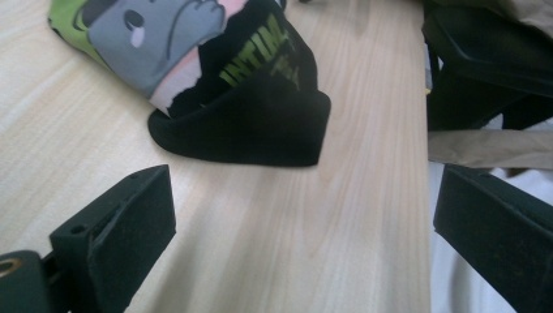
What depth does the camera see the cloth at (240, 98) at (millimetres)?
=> 116 mm
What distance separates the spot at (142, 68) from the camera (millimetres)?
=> 132 mm
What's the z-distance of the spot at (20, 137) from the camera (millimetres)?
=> 130 mm
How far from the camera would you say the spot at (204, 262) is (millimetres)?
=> 127 mm
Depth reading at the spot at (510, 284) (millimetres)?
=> 69 mm
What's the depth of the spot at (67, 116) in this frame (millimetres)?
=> 141 mm
